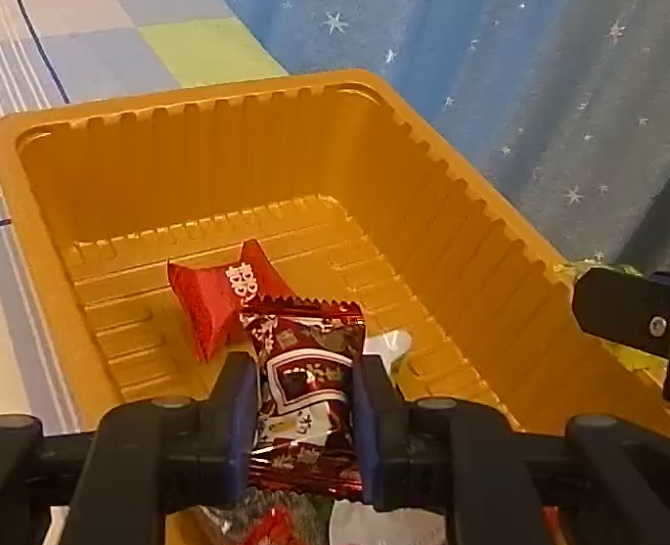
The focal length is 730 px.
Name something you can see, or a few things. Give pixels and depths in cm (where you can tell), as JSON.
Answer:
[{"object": "dark-red candy", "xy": [304, 405], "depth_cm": 14.7}, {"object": "red candy", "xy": [223, 297]}, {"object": "orange tray", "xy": [482, 209], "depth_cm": 33.7}]

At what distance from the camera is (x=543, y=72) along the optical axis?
3.286 feet

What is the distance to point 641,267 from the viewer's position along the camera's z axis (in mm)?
1323

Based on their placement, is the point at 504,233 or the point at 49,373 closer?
the point at 49,373

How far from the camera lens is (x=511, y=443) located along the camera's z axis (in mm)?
92

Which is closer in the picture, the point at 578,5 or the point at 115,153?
the point at 115,153

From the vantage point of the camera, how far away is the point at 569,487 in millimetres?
93

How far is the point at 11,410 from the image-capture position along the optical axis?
270 millimetres

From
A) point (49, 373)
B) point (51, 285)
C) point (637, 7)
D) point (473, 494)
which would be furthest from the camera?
point (637, 7)

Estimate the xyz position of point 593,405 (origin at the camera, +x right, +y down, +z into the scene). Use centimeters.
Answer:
(11.1, 5.9, 30.0)

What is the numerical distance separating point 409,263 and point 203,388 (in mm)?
129

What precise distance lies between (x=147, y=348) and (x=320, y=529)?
118 millimetres

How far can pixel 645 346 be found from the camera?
0.578ft

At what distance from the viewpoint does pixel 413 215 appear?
36.9 centimetres

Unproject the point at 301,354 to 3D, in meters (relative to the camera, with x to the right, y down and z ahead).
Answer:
(-0.007, 0.018, 0.157)

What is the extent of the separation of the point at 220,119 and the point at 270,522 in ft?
0.652

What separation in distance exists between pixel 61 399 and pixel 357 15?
661mm

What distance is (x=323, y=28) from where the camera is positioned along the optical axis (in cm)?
83.3
